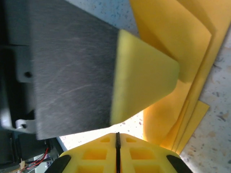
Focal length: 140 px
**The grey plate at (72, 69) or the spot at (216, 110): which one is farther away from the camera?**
the spot at (216, 110)

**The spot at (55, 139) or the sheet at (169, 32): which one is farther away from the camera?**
the spot at (55, 139)

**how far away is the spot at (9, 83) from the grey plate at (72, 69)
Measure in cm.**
3.6 centimetres

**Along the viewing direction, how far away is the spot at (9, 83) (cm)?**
6.3 centimetres

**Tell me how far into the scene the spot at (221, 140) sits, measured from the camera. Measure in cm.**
7.2 centimetres

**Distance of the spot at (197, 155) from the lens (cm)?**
8.2 centimetres

